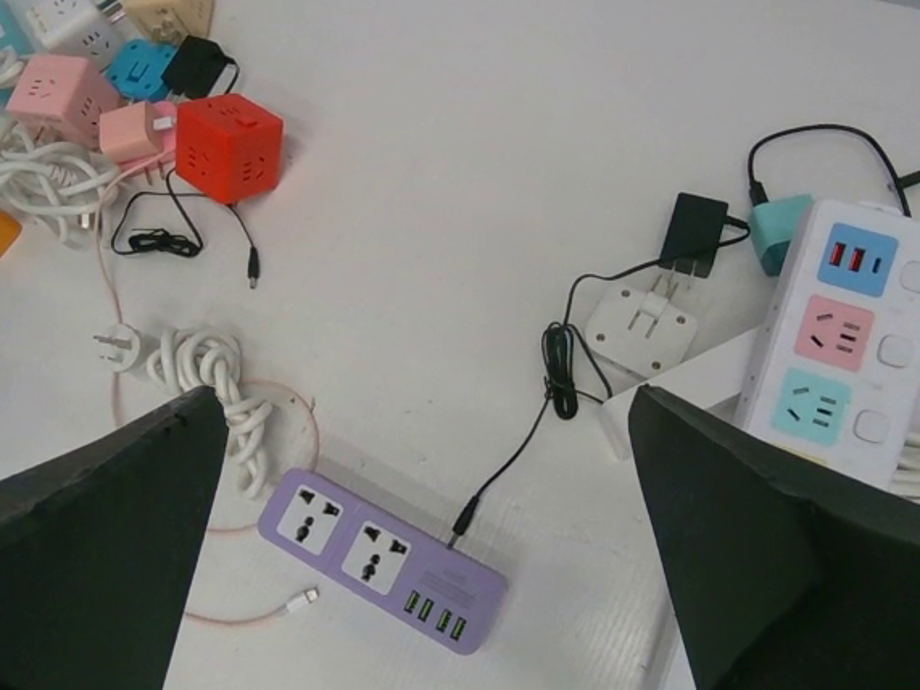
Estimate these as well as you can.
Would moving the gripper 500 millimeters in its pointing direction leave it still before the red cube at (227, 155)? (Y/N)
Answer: N
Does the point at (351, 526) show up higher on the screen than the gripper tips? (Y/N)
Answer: N
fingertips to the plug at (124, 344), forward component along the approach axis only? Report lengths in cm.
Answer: 21.2 centimeters
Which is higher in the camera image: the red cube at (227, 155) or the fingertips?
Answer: The red cube at (227, 155)
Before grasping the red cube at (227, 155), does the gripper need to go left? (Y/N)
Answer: Y
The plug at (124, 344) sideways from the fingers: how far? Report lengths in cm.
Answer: Left 21.7 centimeters
